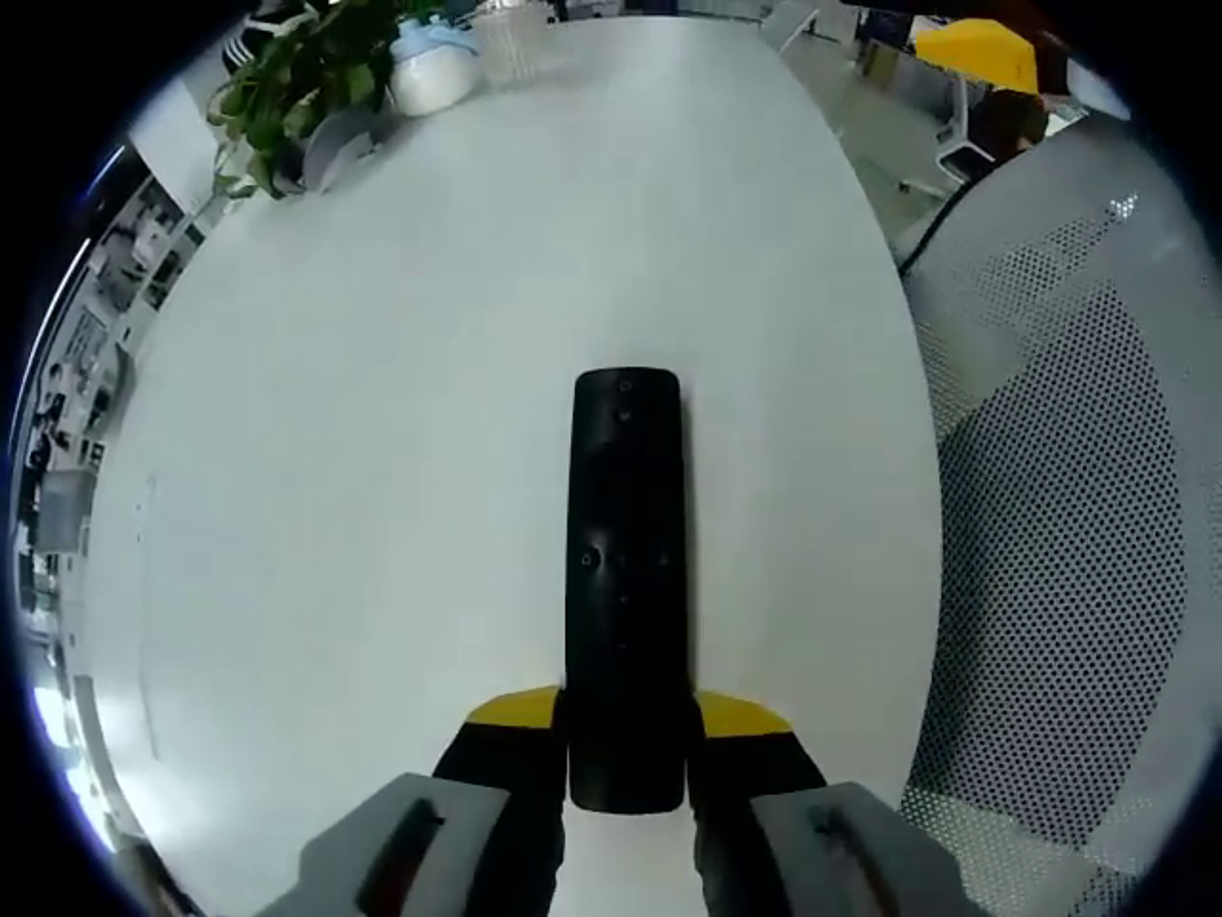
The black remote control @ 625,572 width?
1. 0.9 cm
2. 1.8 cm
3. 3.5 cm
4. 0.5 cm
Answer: 3
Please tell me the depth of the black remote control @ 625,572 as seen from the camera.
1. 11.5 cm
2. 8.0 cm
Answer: 1
